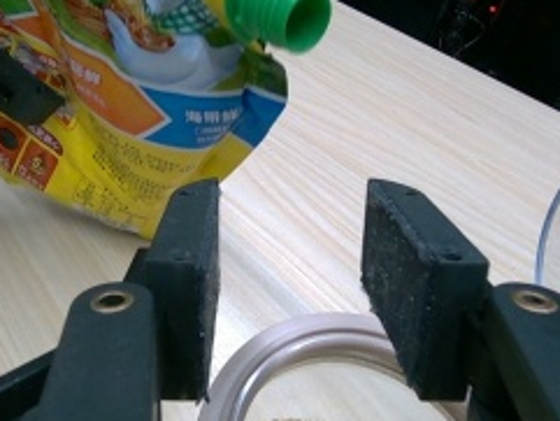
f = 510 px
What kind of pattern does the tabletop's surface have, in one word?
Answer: Woodgrain
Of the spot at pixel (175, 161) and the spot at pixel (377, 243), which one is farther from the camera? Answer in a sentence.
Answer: Comparing the spot at pixel (377, 243) with the spot at pixel (175, 161), the object at greater depth is the spot at pixel (175, 161).
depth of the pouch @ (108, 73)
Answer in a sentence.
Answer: The camera's distance to the pouch @ (108, 73) comes out to 7.1 in.
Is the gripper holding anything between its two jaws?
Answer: No, the space between the jaws is empty.
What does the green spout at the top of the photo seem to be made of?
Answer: Green plastic
